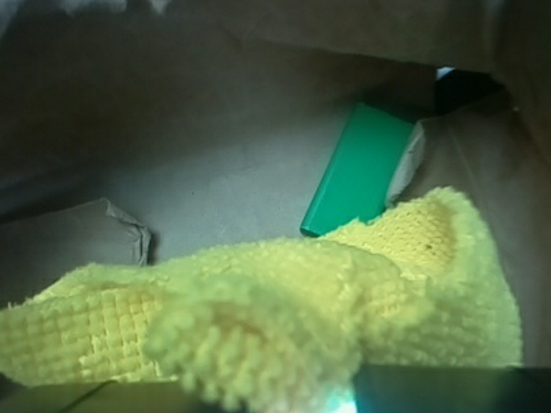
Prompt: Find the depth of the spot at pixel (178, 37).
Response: Roughly 145 millimeters

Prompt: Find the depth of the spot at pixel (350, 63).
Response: Roughly 178 millimeters

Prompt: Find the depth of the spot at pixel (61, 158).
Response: Roughly 187 millimeters

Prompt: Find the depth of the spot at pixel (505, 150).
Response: Roughly 174 millimeters

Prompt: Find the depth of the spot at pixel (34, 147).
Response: Roughly 177 millimeters

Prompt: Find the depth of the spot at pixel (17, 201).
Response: Roughly 191 millimeters

